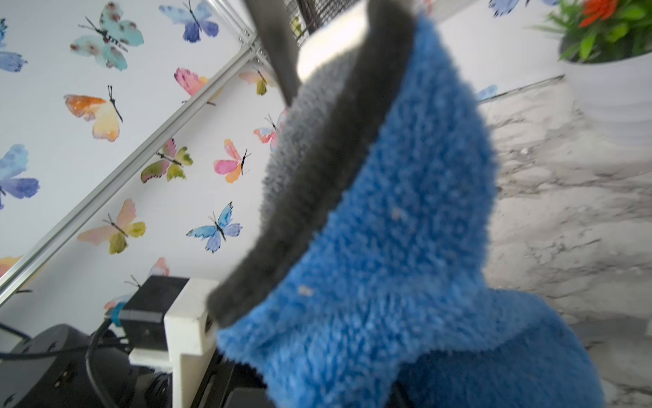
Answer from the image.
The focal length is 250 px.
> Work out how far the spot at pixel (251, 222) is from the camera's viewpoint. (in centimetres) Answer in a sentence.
The z-distance from the camera to the spot at pixel (251, 222) is 78.0 centimetres.
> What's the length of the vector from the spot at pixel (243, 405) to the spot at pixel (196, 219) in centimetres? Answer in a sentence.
From the spot at pixel (243, 405) to the spot at pixel (196, 219) it is 62.3 centimetres.
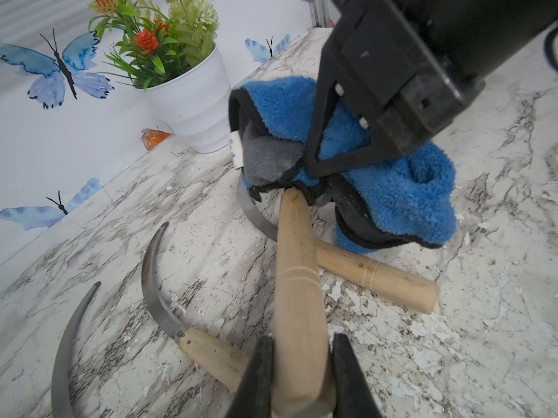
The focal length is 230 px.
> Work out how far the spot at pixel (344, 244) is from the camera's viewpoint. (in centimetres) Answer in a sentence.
The z-distance from the camera to the spot at pixel (344, 244) is 20.2 centimetres.
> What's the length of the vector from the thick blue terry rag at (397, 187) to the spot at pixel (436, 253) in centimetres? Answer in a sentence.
From the thick blue terry rag at (397, 187) to the spot at pixel (436, 253) it is 11.9 centimetres.
